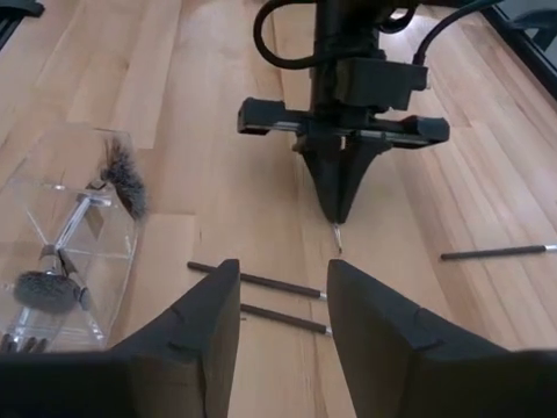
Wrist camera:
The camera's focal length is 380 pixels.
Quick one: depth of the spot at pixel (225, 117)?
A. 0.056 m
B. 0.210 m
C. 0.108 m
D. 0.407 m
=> D
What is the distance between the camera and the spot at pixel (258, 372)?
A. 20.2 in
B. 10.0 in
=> B
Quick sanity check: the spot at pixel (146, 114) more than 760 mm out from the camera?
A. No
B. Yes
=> A
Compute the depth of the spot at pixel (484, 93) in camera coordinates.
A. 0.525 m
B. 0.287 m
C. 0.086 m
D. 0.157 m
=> A
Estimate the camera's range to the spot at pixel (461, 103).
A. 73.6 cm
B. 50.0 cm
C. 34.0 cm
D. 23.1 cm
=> B
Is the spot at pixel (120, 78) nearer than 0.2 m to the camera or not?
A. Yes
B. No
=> B
